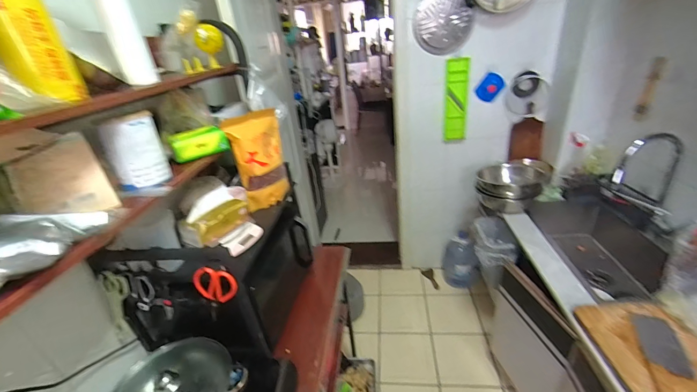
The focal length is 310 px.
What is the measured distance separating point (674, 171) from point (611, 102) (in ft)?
1.510

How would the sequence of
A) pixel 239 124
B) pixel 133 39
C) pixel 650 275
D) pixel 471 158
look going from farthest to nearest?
pixel 471 158, pixel 650 275, pixel 239 124, pixel 133 39

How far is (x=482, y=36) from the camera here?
149.4 centimetres

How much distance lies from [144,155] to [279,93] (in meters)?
1.163

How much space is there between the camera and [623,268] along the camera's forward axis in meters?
1.267

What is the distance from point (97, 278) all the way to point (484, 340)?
1.726 m

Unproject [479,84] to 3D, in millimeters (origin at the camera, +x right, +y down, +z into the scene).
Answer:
(674, -572, 1588)

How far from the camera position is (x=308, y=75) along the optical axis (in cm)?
238.0

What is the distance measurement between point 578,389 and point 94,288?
1.401 m

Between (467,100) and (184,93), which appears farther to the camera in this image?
(467,100)

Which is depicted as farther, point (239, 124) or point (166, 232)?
point (239, 124)

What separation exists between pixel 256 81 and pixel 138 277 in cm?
68.2

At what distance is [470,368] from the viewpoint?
5.186 ft

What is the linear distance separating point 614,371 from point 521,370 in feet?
1.966

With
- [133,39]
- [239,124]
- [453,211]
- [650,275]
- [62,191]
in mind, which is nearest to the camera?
[62,191]

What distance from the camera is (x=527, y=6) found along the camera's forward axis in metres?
1.413

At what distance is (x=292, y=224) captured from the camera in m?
1.062

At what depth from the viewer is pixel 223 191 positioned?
0.857m

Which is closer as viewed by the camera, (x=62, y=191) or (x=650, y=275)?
(x=62, y=191)

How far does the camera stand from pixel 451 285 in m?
2.036

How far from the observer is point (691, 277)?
34.73 inches

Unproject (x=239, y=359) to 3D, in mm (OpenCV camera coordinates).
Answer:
(-289, 435, 824)

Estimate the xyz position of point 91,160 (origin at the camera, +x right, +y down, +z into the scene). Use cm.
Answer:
(-48.9, -6.7, 59.0)
